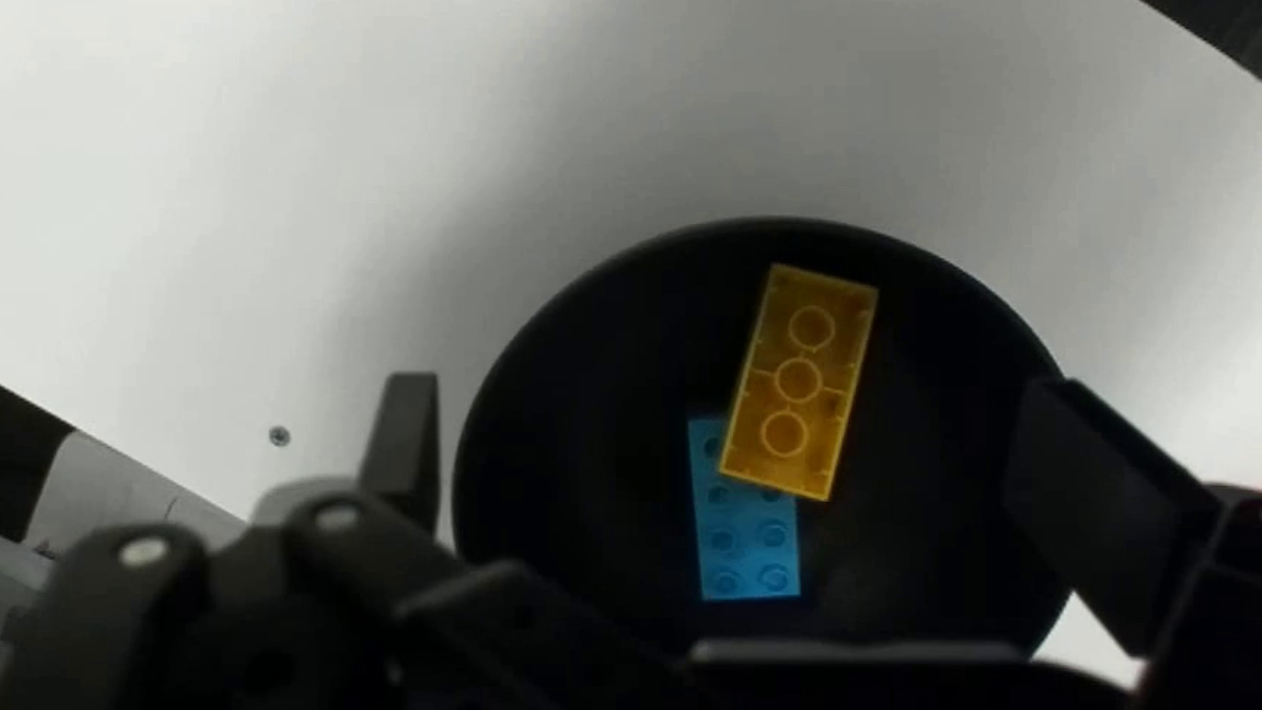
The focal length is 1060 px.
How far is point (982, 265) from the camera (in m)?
0.324
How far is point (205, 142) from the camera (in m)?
0.341
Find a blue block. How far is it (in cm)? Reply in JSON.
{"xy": [748, 540], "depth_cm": 34.0}
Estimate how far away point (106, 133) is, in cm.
34.5
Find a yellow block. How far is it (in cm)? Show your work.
Pixel: (798, 381)
Endpoints: (771, 488), (824, 275)
Size in pixels = √((824 − 771)² + (488 − 275)²) = 219 px
Actual size ≈ 6.2 cm
Distance from the camera = focal length × actual size ÷ size in pixels = 1060 × 6.2 ÷ 219 = 30.0 cm
